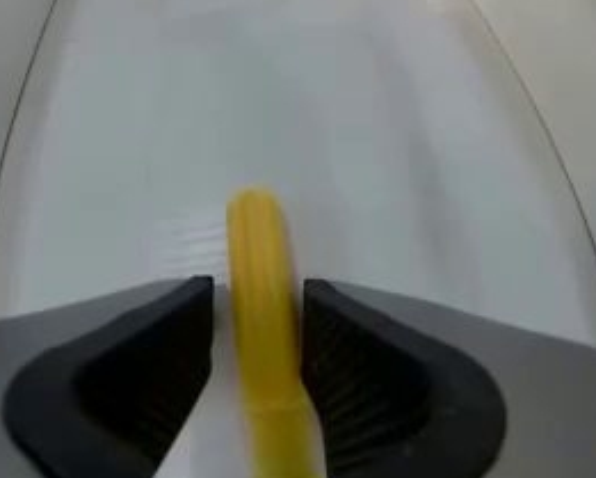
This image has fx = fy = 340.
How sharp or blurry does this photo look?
The photo looks soft and somewhat blurry, with little fine detail.
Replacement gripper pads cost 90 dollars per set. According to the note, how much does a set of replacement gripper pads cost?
A set of replacement gripper pads costs 90 dollars.
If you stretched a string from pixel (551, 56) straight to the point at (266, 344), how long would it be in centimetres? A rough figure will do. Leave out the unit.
18
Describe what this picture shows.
A long yellow object with a rounded end sits between two black gripper fingers, over a pale, smooth surface.
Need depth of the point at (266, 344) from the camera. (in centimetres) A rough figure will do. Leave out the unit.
11
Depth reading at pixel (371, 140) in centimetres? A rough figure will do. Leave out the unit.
15
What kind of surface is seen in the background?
A smooth, pale grey-white surface
